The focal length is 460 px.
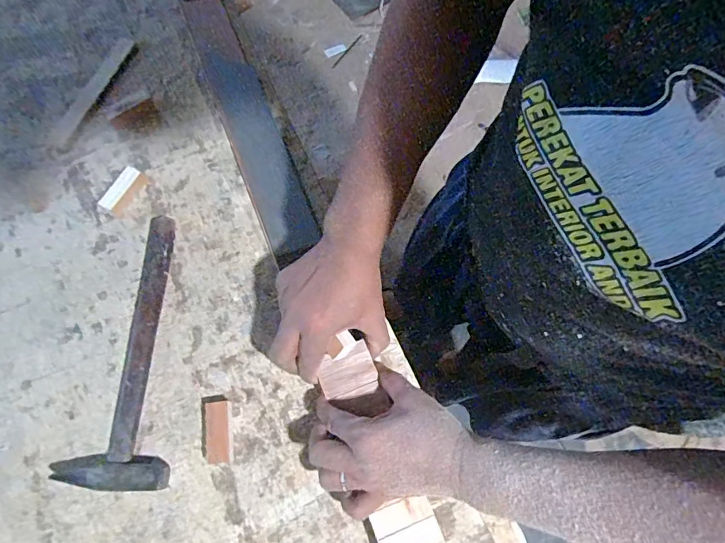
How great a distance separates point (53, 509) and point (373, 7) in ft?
6.256

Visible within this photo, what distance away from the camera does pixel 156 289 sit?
0.492 m

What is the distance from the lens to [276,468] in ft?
1.475

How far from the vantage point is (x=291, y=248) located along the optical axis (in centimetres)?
51.9

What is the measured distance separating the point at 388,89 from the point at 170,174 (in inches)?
12.57

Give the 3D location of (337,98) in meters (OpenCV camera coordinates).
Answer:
(-0.088, -0.609, 1.604)

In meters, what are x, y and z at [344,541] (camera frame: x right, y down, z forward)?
(-0.017, 0.256, 0.432)

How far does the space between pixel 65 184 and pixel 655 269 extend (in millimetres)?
600

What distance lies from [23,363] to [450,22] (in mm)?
521

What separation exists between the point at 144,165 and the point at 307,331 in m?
0.316

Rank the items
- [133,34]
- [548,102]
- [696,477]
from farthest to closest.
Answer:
[133,34] > [696,477] > [548,102]

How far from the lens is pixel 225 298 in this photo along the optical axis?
507mm

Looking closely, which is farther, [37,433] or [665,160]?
[37,433]

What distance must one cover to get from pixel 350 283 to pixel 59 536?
0.355m

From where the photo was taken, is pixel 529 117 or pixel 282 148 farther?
pixel 282 148

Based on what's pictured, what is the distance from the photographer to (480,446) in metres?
0.362

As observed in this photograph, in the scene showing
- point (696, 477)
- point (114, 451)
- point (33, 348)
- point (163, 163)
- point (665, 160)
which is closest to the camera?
point (665, 160)

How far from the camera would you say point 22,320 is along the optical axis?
491mm

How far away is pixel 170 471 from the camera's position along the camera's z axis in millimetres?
440

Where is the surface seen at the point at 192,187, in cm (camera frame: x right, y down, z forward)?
(-20.4, -10.1, 54.8)

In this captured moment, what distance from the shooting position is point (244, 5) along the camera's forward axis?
173.9 cm

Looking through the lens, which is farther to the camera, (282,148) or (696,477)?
(282,148)

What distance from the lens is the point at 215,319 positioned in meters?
0.497
